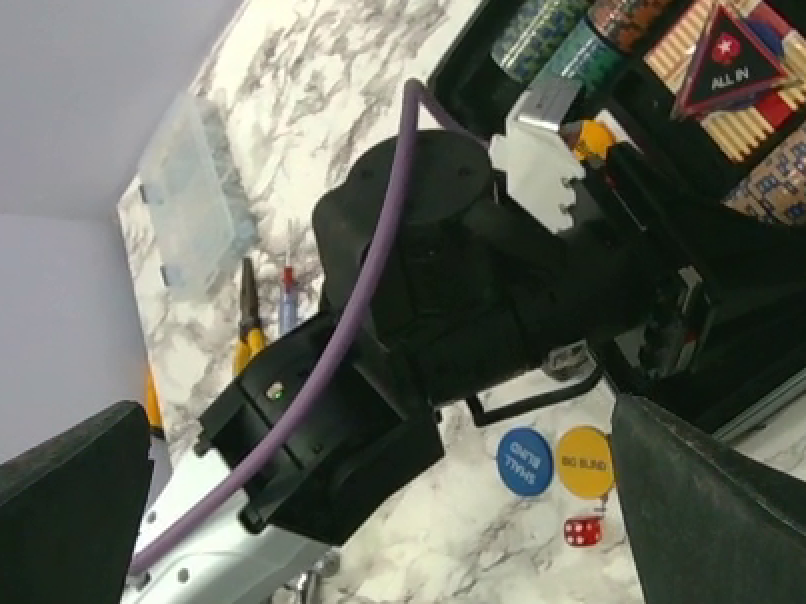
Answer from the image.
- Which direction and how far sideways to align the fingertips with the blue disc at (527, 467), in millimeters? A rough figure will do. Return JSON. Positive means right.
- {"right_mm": 90}
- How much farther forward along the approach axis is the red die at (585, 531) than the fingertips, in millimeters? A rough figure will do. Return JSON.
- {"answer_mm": 141}
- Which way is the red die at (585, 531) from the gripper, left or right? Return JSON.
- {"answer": "right"}
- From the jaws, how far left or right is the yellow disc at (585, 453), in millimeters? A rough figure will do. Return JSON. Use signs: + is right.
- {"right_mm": 123}
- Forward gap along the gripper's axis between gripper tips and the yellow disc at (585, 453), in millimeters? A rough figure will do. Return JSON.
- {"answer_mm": 186}
